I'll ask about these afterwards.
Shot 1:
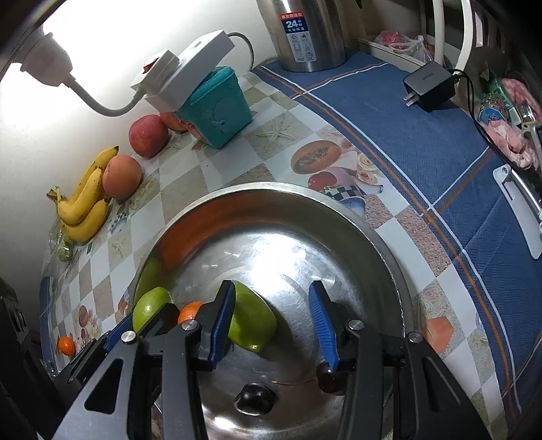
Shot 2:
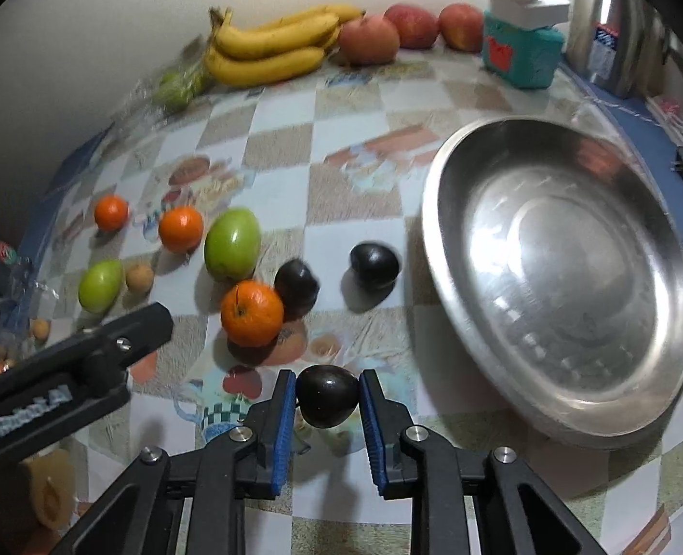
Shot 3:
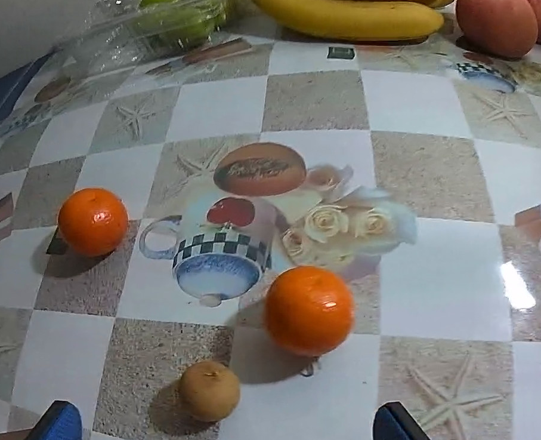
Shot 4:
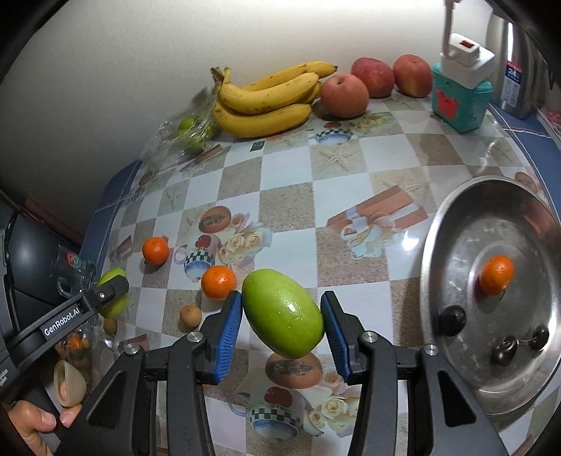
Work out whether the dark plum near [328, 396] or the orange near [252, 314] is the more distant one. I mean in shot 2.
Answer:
The orange is the more distant one.
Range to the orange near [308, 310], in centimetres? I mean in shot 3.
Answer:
Roughly 13.1 centimeters.
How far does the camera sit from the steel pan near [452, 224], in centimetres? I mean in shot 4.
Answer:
15.2 centimeters from the camera.
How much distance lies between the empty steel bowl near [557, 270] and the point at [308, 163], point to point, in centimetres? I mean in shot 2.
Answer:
Looks like 19.9 centimeters.
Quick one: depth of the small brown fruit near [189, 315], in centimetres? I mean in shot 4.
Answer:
Depth: 20.4 centimeters.
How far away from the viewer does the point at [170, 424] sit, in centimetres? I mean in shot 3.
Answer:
About 14.0 centimeters from the camera.
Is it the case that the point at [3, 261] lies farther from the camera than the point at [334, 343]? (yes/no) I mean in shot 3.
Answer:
Yes.
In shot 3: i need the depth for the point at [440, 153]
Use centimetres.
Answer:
Roughly 19.8 centimeters.
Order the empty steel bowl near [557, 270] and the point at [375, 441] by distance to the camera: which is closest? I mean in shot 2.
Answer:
Closer: the point at [375, 441]
